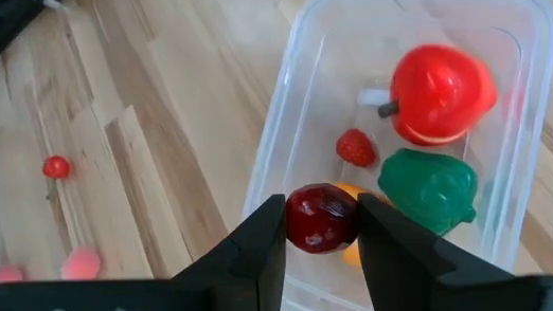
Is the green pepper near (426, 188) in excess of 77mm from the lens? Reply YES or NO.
YES
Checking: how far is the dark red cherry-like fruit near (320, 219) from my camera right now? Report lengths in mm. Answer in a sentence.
Relative to the camera, the dark red cherry-like fruit near (320, 219) sits at a depth of 97mm.
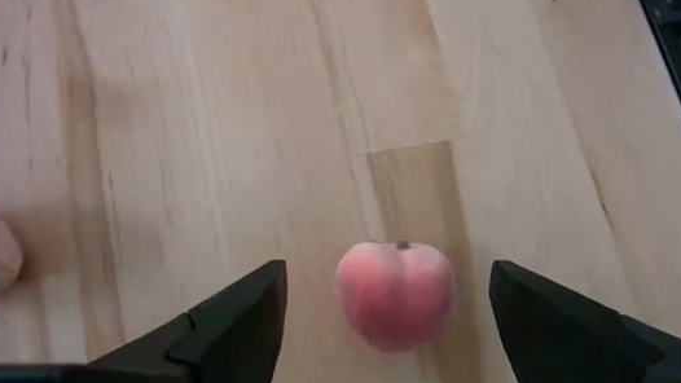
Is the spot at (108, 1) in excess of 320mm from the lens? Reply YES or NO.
NO
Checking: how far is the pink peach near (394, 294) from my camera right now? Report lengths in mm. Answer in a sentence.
Relative to the camera, the pink peach near (394, 294) sits at a depth of 111mm.
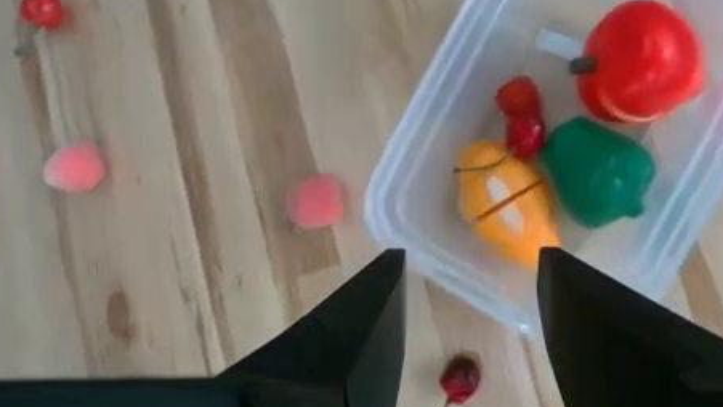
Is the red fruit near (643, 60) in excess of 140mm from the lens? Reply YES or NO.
YES
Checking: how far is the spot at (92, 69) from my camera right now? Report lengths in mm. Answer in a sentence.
Relative to the camera, the spot at (92, 69) sits at a depth of 371mm.
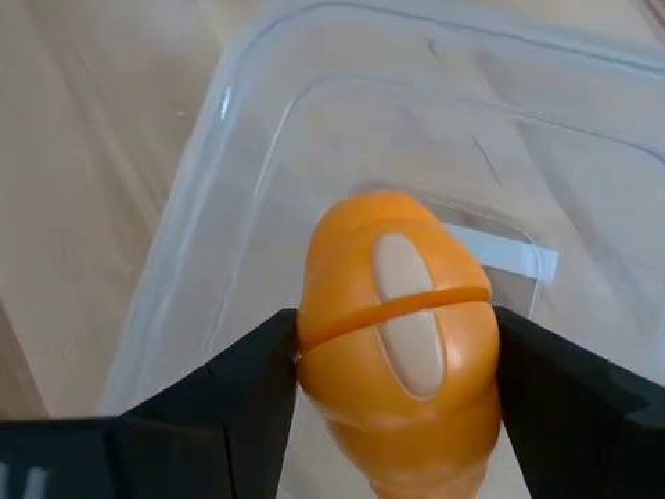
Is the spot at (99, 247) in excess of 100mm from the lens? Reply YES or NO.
YES
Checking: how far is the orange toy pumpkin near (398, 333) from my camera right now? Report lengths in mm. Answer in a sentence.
Relative to the camera, the orange toy pumpkin near (398, 333) sits at a depth of 78mm.
